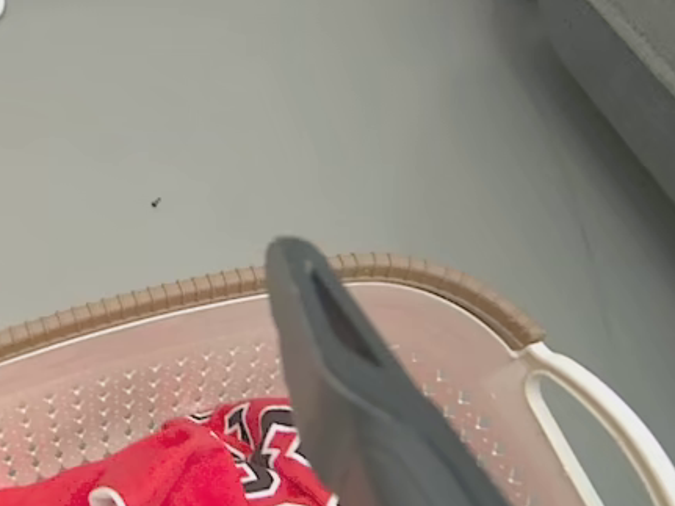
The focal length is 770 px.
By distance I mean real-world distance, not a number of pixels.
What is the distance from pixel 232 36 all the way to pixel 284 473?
1.320ft

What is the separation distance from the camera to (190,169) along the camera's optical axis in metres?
0.527

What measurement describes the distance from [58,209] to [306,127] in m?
0.193

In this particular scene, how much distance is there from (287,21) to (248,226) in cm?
20.7

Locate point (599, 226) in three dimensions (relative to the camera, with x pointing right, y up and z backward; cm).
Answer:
(17.4, 2.0, -57.9)

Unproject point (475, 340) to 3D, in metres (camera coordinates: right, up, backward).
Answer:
(0.054, -0.036, -0.341)

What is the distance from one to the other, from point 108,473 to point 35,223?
0.243 meters

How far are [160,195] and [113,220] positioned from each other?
38 millimetres

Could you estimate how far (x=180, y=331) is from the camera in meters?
0.318

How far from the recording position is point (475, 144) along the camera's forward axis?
59.6 centimetres

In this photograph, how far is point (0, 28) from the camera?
55.5 centimetres

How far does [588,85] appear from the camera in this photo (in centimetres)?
57.1

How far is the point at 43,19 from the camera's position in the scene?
57.0cm

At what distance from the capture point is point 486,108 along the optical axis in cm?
62.0

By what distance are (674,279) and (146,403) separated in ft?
1.245

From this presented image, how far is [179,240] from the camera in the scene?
49.5cm

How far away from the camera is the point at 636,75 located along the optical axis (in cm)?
51.5

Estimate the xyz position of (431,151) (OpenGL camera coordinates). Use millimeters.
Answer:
(66, 74, -583)
